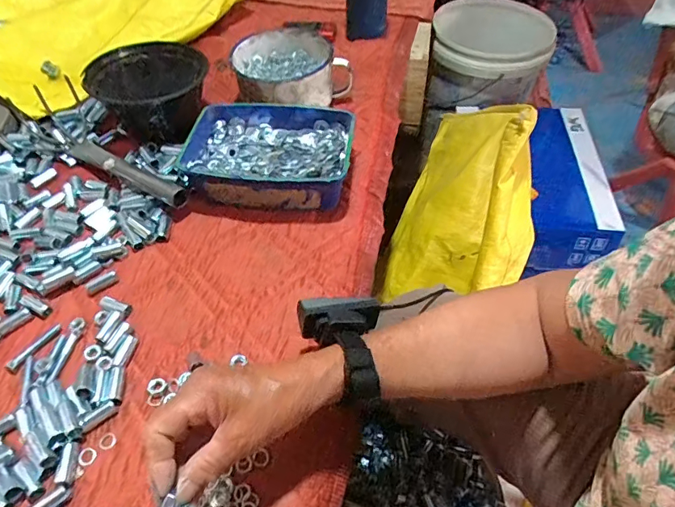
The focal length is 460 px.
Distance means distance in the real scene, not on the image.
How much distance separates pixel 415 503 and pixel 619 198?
3.795ft

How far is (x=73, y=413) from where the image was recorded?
0.412m

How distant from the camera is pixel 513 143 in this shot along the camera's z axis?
749 millimetres

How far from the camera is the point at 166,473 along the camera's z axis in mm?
311

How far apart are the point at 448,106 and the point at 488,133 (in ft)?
1.205

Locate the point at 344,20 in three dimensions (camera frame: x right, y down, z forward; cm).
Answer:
(1.3, -44.0, 87.1)

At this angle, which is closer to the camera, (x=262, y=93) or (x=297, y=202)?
(x=297, y=202)

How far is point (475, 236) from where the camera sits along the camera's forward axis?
862mm

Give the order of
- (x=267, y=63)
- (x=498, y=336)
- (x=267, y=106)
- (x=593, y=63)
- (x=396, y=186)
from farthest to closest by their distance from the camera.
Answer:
(x=593, y=63)
(x=396, y=186)
(x=267, y=63)
(x=267, y=106)
(x=498, y=336)

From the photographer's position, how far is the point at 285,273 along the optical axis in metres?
0.522

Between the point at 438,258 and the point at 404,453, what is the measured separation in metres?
0.407

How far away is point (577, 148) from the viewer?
1.064m

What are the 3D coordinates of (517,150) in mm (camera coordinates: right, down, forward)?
(292, -168, 751)

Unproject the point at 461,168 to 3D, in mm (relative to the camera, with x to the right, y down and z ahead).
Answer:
(243, -167, 905)

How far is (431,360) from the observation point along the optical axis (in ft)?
1.278

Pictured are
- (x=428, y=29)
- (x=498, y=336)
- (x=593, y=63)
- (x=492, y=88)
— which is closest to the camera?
(x=498, y=336)

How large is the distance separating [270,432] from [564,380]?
0.893 ft

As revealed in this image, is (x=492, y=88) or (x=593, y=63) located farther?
(x=593, y=63)

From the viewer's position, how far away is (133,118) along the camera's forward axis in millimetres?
618

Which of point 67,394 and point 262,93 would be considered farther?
point 262,93

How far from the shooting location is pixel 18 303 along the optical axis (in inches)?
19.52

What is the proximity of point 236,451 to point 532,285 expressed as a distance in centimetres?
29.8

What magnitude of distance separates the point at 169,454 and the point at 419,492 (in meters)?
0.345
